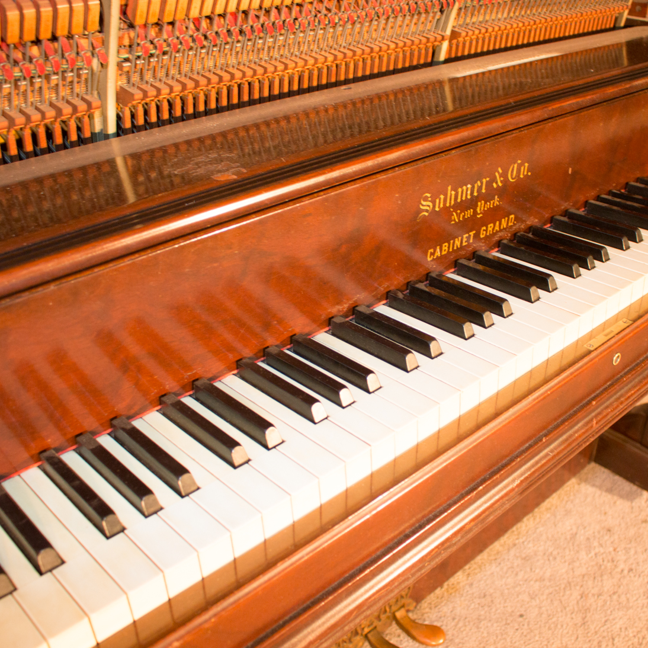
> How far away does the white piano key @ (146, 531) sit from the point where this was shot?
58.8 centimeters.
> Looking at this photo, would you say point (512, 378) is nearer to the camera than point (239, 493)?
no
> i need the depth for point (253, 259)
Depth: 70.9 centimeters.
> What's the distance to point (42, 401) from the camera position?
Looks like 62.9 centimeters.
